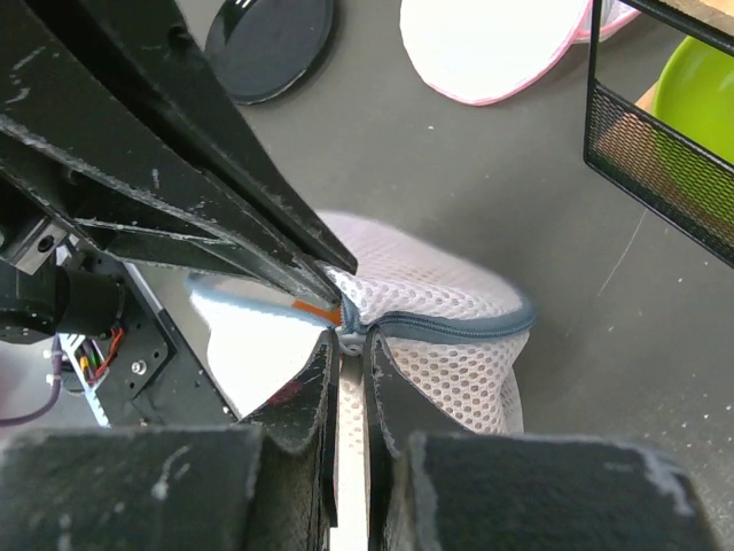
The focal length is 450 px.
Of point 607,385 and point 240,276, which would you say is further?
point 607,385

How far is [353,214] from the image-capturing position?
1.209 feet

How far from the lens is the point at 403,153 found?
1.179ft

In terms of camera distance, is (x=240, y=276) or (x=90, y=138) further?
(x=240, y=276)

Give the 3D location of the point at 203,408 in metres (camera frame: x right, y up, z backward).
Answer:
(-0.144, -0.113, -0.395)

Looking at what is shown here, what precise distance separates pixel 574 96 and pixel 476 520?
1.127 ft

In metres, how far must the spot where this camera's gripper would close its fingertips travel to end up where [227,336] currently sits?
0.071

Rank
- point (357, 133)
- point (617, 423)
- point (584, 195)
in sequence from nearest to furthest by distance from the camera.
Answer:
point (617, 423), point (584, 195), point (357, 133)

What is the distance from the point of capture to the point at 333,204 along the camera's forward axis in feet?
1.243

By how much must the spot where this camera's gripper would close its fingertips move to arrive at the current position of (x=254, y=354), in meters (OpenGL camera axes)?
(-0.042, -0.010, -0.034)

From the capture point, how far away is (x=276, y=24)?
0.433 meters

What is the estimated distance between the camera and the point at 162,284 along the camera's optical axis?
44.7 centimetres

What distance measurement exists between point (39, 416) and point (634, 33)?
64.3cm

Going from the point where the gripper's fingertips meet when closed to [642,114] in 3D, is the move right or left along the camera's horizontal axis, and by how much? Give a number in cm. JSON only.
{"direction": "right", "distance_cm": 13.0}

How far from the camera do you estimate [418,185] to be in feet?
1.145

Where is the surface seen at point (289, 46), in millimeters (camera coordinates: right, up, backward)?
(-73, 219, -421)

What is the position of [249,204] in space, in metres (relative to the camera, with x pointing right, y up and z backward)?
(-0.031, 0.020, -0.120)

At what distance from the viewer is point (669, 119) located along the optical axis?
0.851 ft

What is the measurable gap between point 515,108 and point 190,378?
0.354 metres

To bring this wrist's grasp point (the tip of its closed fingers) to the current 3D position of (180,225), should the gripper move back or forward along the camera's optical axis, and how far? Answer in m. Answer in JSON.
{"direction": "back", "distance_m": 0.022}

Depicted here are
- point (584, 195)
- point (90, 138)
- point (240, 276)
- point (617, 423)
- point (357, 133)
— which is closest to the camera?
point (90, 138)

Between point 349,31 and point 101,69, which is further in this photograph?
point 349,31

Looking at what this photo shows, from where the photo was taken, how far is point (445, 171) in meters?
0.341

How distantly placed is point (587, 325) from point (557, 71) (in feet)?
0.594

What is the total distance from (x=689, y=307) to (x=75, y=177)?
12.07 inches

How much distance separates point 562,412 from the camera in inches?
11.01

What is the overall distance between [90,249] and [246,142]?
18.43 inches
